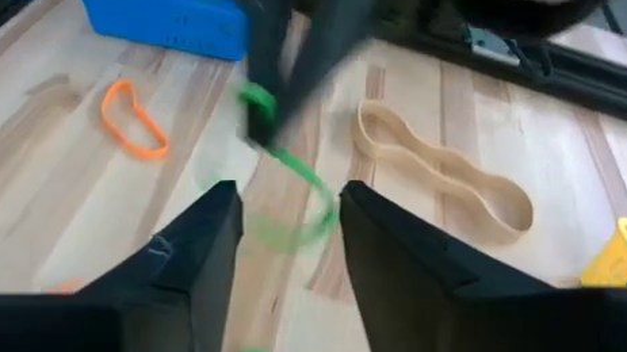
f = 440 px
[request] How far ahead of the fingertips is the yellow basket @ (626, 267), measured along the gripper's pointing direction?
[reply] Approximately 11.8 centimeters.
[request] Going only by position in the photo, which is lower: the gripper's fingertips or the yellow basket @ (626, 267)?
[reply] The yellow basket @ (626, 267).
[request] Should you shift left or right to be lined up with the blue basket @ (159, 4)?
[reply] Left.
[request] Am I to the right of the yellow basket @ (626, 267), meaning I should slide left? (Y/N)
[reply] N.
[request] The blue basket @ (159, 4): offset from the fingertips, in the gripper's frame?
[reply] 8.5 centimeters left, then 2.5 centimeters up, then 25.1 centimeters forward.
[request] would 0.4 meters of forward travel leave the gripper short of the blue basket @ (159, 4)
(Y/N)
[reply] N.
